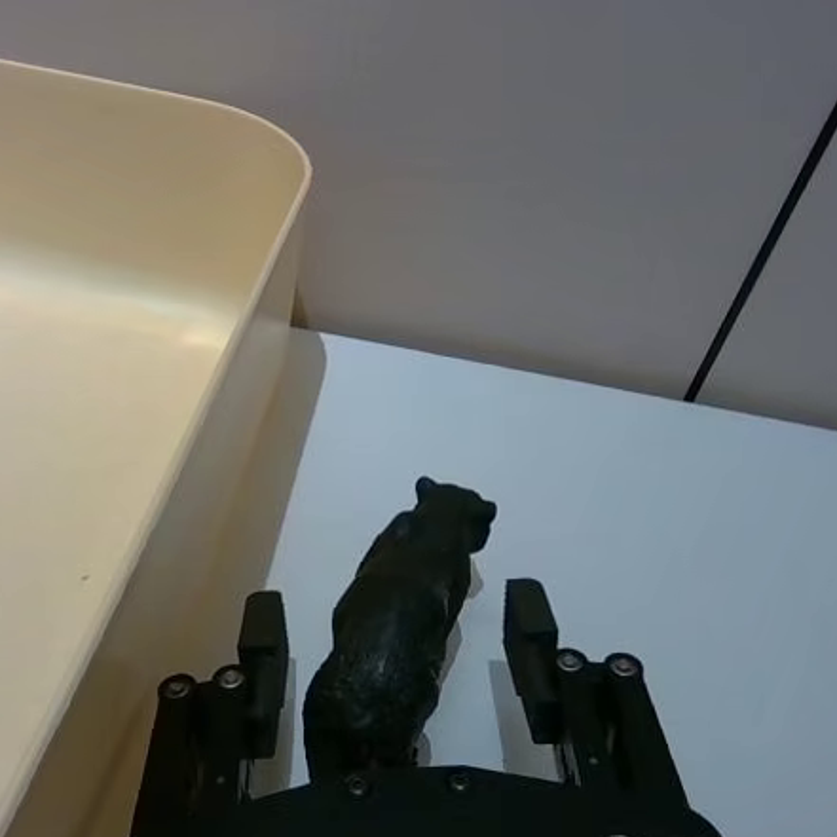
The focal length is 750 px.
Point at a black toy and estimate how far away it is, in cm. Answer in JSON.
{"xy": [397, 615], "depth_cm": 15.5}
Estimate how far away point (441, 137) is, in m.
0.26
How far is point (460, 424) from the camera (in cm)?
26.9
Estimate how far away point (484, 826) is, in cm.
11.0
